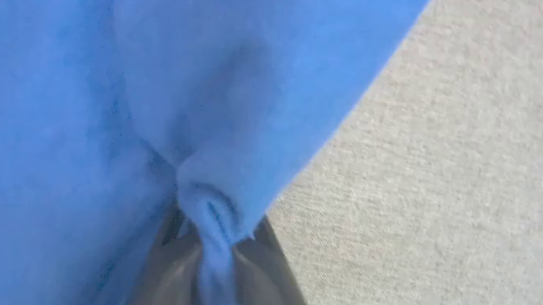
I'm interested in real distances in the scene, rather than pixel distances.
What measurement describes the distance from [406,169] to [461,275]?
57 mm

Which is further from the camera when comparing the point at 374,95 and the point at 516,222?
the point at 516,222

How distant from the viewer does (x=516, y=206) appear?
7.46 inches

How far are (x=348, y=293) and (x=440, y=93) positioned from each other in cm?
9.0

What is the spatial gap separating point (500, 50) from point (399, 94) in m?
0.047

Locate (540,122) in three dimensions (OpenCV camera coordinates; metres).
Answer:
(0.112, -0.013, 0.187)

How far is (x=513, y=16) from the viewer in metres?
0.177

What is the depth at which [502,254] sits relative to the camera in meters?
0.192

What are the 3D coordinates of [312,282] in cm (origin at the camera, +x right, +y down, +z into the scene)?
(1.7, 5.4, 16.9)

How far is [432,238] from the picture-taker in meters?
0.180

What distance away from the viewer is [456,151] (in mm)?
177

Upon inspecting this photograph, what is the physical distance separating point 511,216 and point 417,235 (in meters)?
0.045

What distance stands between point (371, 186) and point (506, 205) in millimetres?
64

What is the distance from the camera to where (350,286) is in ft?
0.570

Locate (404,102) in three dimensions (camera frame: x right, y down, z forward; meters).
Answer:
(0.052, -0.020, 0.167)

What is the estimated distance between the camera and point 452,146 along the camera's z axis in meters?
0.176

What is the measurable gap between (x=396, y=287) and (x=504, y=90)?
0.306 ft

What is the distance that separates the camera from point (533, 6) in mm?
179

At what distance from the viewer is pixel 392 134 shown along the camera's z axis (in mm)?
168
